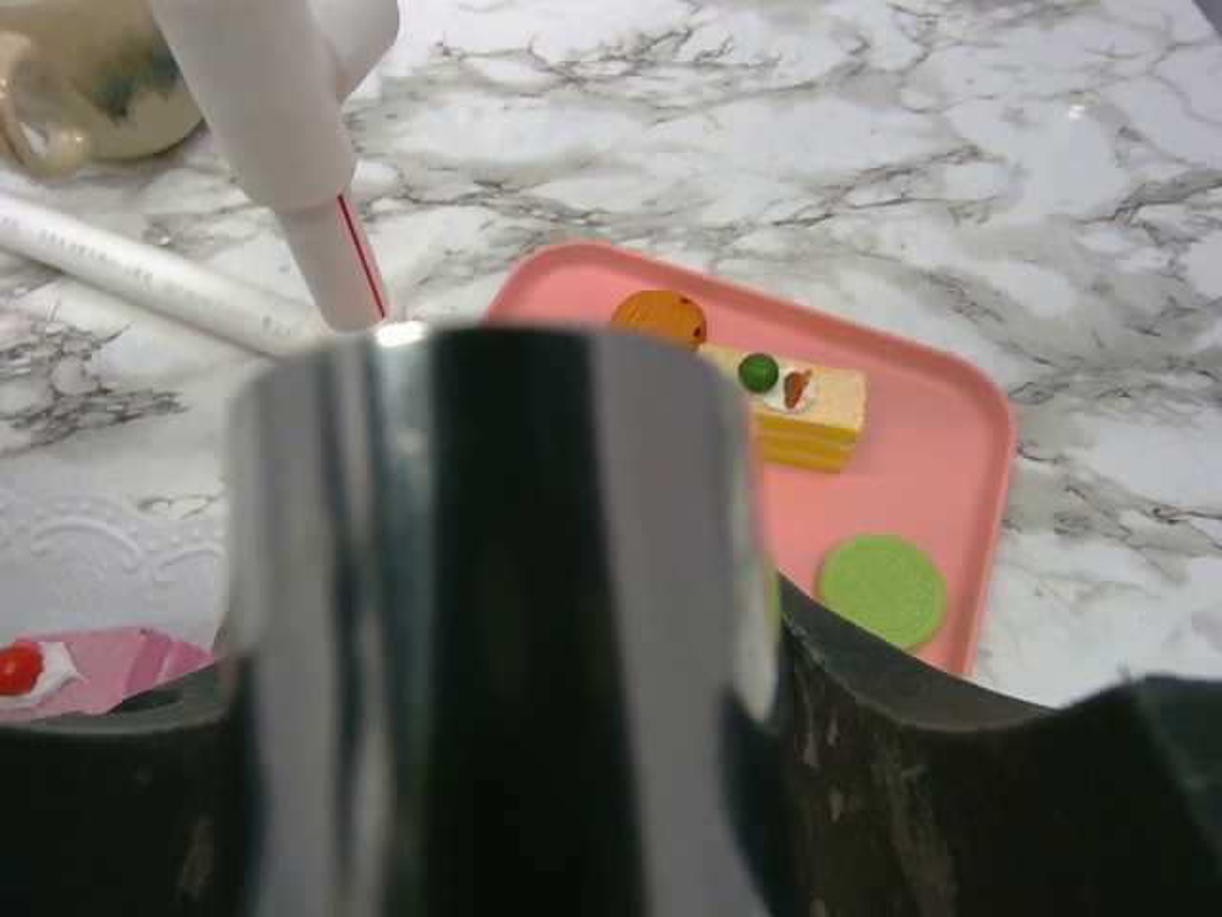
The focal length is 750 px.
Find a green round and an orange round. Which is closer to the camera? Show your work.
Green round: pixel (881, 581), depth ≈ 26.8 cm
Orange round: pixel (663, 314), depth ≈ 32.6 cm
Compare the depths: 26.8 < 32.6
Closer: green round
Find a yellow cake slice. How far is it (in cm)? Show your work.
Location: (812, 415)
Edges: (768, 459), (786, 358)
Size in pixels = sqrt((786 - 768)^2 + (459 - 358)^2) = 103 px
Physical size ≈ 4.0 cm
Depth = focal length * physical size / size in pixels = 750 * 4.0 / 103 = 29.1 cm
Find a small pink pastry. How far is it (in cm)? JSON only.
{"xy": [83, 669], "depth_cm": 21.0}
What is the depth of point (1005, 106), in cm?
40.9
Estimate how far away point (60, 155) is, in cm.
33.4
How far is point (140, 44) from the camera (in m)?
0.333
